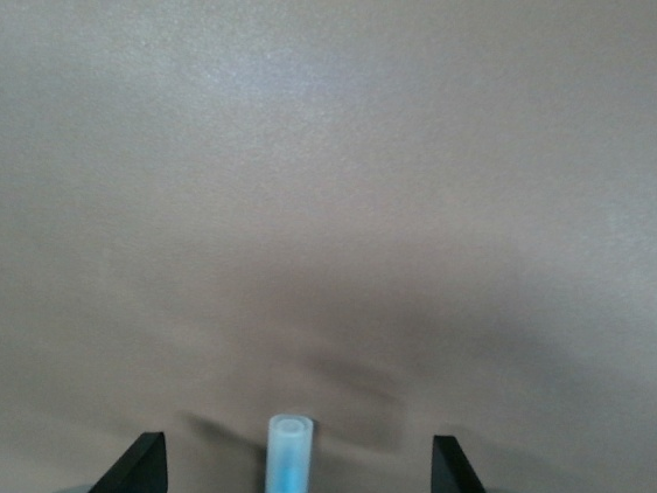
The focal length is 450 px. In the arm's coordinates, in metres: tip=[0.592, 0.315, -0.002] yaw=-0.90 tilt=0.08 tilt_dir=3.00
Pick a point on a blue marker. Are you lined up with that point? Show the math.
Blue marker: at (291, 431)
Where the gripper would land: (304, 446)
Offset right in the picture ≈ -0.005 m
Offset up in the picture ≈ 0.005 m
Picture right, in the arm's axes = (cos(yaw), sin(yaw)) = (cos(-0.90), sin(-0.90)) = (0.622, -0.783)
Picture up, in the arm's axes = (-sin(yaw), cos(yaw)) = (0.783, 0.622)
Move = offset right * picture right + offset up * picture up = -0.005 * (0.622, -0.783) + 0.005 * (0.783, 0.622) = (0.001, 0.007) m
Target = tip + move = (0.592, 0.315) + (0.001, 0.007) = (0.593, 0.322) m
Distance to move = sqrt(0.001^2 + 0.007^2) = 0.007 m
Lined up (within 0.02 m)? 0.007 < 0.02, so yes
